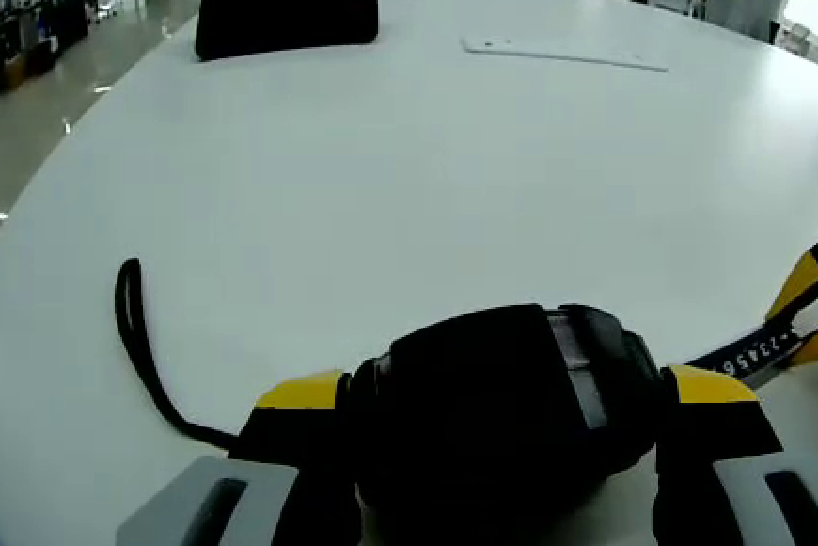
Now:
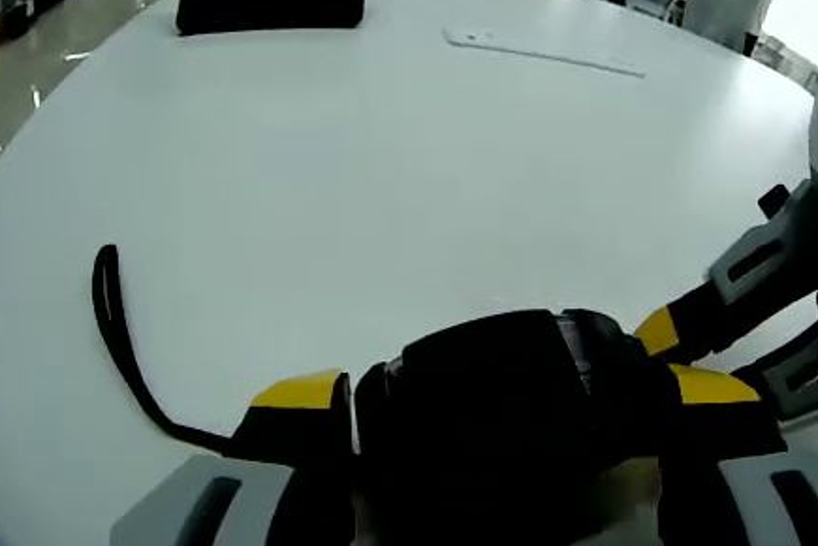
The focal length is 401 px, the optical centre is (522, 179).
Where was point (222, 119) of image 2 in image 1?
[242, 139]
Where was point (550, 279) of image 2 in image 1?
[580, 274]
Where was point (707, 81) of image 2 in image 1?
[734, 72]
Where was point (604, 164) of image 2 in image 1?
[629, 161]
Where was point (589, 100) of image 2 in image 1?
[612, 98]
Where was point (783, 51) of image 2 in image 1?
[809, 38]
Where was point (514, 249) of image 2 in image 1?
[535, 251]
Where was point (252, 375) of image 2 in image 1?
[268, 385]
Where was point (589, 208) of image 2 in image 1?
[614, 205]
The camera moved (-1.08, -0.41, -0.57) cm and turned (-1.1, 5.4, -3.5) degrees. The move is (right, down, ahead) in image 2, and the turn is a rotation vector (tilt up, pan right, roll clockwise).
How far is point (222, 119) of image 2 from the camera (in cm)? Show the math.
Same point in image 1: (242, 139)
Lens distortion: too large to triangulate
Depth by eye ≈ 22.1 cm
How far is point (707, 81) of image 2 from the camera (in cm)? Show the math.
Same point in image 1: (734, 72)
Lens distortion: too large to triangulate
Depth by eye ≈ 69.6 cm
